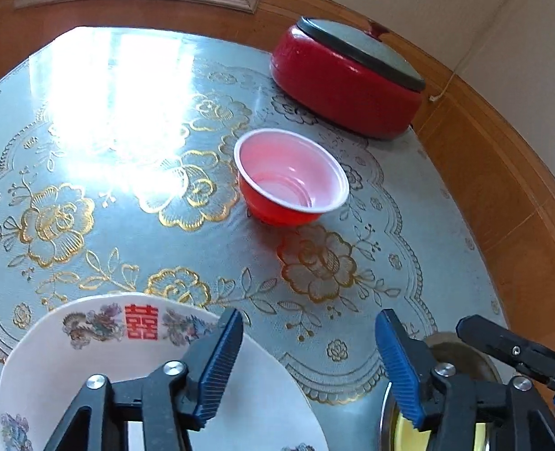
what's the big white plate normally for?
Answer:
It's normally used for serving or eating food.
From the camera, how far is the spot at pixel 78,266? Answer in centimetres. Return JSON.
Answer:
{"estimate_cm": 18.8}
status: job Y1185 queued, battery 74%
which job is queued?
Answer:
Job Y1185 is queued.
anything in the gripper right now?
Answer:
No, the jaws are open with nothing held between them.
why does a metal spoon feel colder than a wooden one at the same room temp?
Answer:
Metal conducts heat away from your hand faster than wood does.
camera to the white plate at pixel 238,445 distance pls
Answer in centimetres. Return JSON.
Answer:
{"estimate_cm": 13.7}
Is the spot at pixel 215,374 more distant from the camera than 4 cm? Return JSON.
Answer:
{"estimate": true}
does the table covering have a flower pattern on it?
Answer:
Yes, it does.
